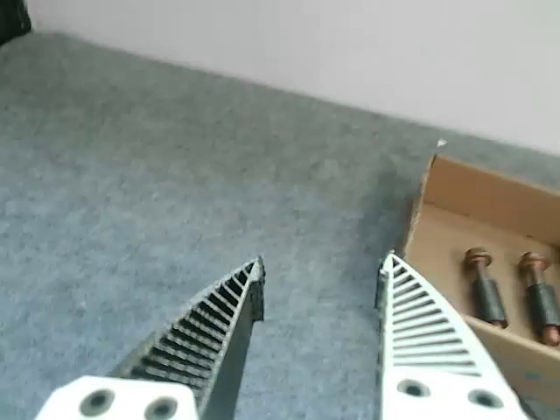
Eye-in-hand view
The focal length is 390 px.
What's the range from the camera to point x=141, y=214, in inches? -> 13.0 in
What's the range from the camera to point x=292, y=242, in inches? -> 12.8 in
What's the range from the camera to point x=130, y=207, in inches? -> 13.2 in
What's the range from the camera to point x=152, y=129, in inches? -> 16.2 in
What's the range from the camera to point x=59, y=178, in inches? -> 13.8 in
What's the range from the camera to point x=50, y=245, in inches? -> 11.9 in
